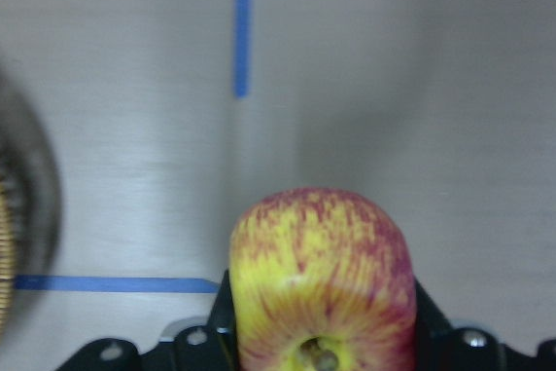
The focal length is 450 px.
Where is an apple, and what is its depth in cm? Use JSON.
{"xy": [323, 279], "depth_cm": 11.6}
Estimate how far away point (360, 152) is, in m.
0.284
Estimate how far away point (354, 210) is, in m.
0.131
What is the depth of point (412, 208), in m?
0.289
